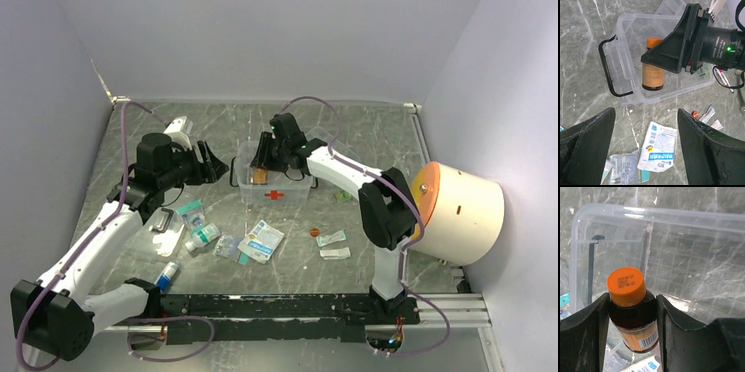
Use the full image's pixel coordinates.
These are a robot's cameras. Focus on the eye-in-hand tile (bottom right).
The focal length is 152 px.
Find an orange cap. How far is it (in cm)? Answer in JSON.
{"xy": [626, 286], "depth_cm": 10.9}
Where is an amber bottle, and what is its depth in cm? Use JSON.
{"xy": [633, 329], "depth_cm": 12.4}
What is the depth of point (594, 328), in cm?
9.0
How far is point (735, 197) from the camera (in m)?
0.169
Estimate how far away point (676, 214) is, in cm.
20.4
